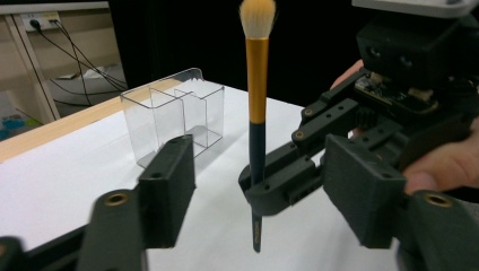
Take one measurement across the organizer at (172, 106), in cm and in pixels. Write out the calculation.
Physical size ≈ 12.7 cm
Edges: (128, 128), (223, 105)
Apparent size = √((223 − 128)² + (128 − 105)²) = 98 px
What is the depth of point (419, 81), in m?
0.12
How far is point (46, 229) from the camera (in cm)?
24.3
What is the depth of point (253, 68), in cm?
9.3
